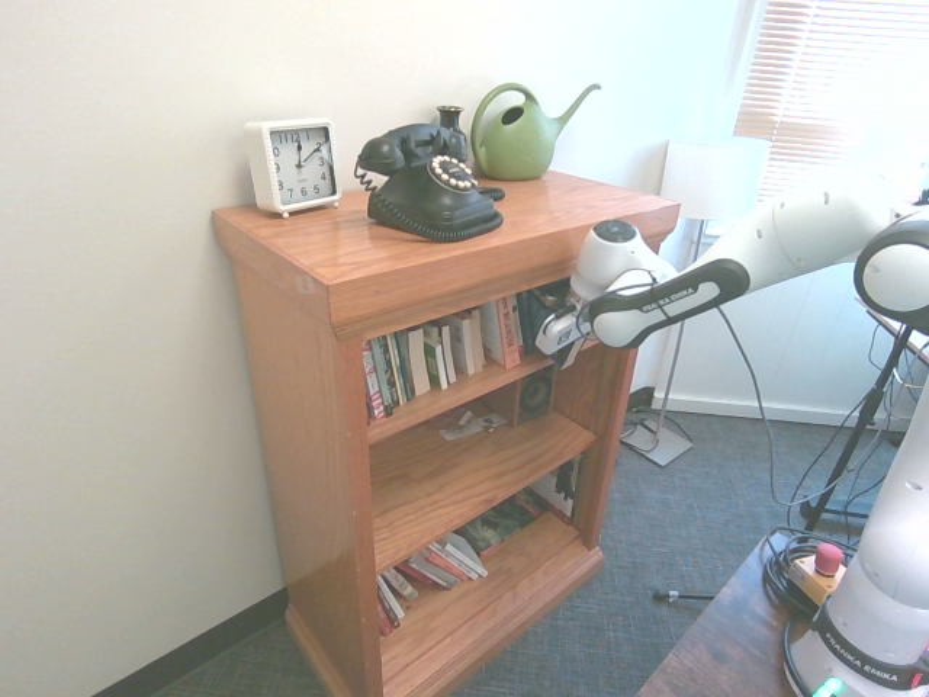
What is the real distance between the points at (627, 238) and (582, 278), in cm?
10.5
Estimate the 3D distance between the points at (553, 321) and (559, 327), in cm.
1.5
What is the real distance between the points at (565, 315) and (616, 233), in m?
0.180
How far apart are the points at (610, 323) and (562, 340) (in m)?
0.192
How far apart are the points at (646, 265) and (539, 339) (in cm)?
24.1
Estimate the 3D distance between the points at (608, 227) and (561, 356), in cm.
32.2
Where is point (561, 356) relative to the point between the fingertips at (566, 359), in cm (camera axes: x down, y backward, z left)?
-0.6, 2.4, 1.6
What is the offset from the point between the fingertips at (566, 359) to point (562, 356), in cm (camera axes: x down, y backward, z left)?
-0.6, 3.0, 1.4
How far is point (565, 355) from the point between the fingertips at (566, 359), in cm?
4.7
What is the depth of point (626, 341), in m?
0.892
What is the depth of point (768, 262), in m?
0.739
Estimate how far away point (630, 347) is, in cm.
90.4
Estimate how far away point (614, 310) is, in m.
0.876
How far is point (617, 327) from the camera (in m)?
0.882
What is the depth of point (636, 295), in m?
0.857
